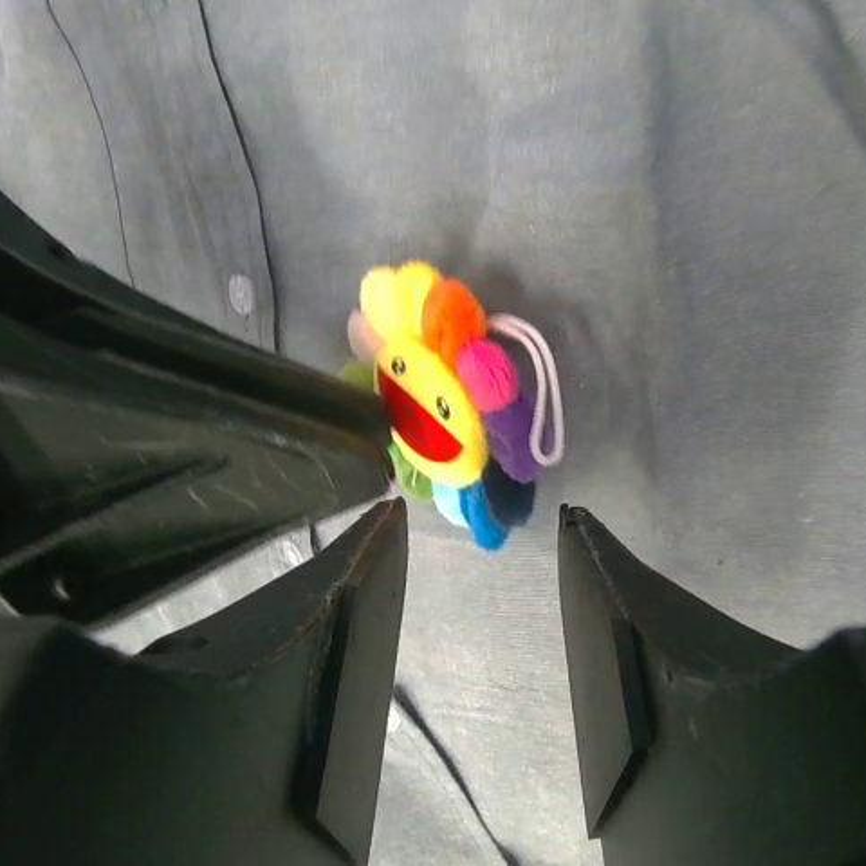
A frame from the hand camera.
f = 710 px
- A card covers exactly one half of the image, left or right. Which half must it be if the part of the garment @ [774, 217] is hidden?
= right
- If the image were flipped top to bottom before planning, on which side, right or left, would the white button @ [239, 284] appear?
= left
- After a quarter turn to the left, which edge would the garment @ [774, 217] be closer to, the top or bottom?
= top
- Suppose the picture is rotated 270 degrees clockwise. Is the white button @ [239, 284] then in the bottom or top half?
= bottom
